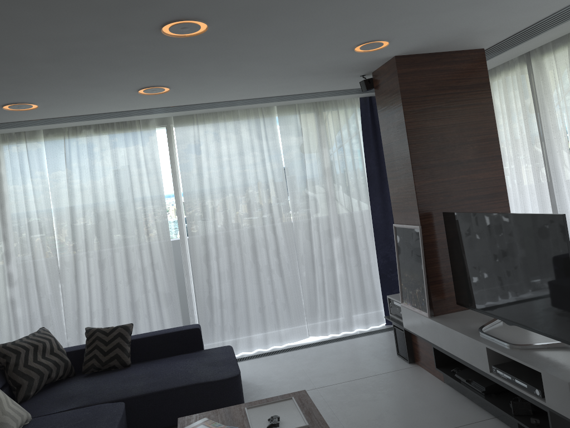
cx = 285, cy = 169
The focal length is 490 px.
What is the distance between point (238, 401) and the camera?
370 cm

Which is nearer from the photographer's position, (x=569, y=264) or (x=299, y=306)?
(x=569, y=264)

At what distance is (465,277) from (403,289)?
0.75 meters

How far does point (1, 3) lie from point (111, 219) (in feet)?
10.6

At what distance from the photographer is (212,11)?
8.14 feet

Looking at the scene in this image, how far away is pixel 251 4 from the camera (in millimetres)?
2457

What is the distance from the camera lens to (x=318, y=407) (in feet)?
11.9

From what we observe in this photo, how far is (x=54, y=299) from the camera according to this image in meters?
4.86

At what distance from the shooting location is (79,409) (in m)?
3.42

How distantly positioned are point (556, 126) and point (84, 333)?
4.85 meters

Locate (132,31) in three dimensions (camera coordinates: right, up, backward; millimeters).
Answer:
(-808, 732, -2599)

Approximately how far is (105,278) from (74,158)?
1.26m

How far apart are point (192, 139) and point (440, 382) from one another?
3.26 meters

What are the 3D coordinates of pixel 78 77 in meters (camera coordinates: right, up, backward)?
(-1.38, 0.62, -3.29)

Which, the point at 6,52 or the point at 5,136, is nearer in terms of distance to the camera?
the point at 6,52

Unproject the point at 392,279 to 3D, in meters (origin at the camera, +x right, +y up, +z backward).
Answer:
(1.19, -1.22, -5.47)

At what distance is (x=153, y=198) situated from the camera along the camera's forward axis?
5114 millimetres

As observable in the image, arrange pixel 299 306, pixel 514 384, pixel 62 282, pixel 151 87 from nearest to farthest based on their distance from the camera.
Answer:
pixel 514 384, pixel 151 87, pixel 62 282, pixel 299 306

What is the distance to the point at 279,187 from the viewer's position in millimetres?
5351

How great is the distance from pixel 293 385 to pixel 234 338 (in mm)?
1157

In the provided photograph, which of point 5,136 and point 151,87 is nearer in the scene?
point 151,87

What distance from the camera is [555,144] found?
4334 millimetres

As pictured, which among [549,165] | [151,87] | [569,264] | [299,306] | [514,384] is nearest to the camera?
[569,264]
